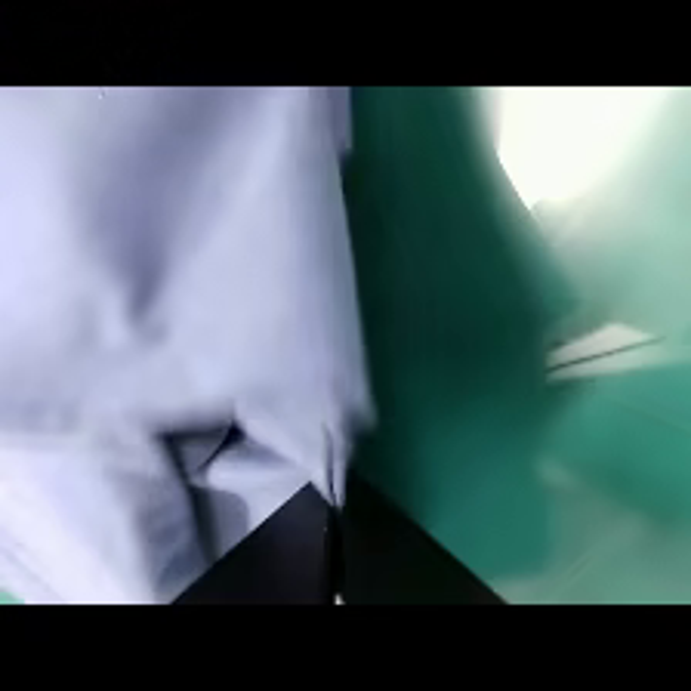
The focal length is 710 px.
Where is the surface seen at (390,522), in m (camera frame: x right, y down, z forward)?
(0.017, 0.026, 0.132)

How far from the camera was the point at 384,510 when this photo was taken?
13.8 centimetres

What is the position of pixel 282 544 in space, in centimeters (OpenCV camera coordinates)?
(-0.3, 2.8, 12.3)

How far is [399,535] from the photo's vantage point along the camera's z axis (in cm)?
12.7

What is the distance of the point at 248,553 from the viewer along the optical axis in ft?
0.392

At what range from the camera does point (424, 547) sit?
0.123 m

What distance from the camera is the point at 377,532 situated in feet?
0.423

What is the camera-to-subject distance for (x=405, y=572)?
114 mm

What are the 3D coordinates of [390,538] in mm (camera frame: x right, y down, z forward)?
(16, 28, 126)

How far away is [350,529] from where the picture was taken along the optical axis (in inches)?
5.40

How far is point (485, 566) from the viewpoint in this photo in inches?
7.91

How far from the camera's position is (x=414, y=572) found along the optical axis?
0.113 m
